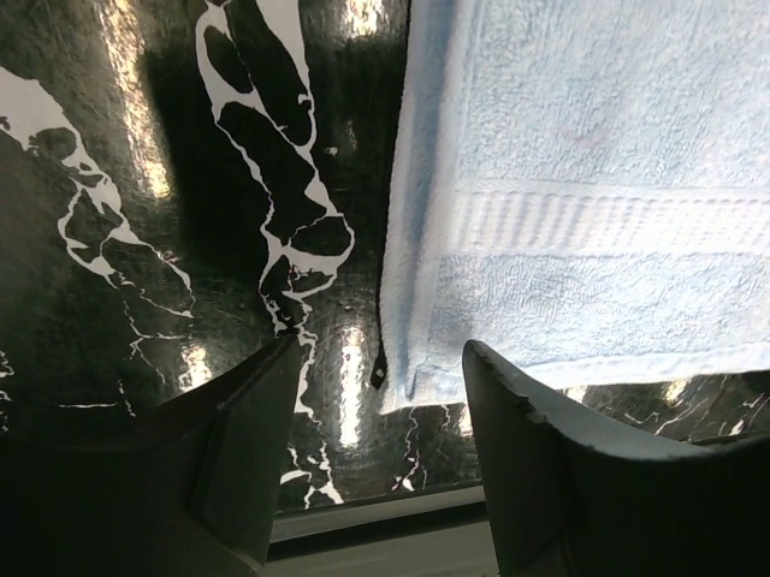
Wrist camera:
Input: Relative to the hand, does the towel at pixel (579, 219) fall on the left or right?
Output: Right
Input: please estimate depth for the towel
Output: 14.4 cm
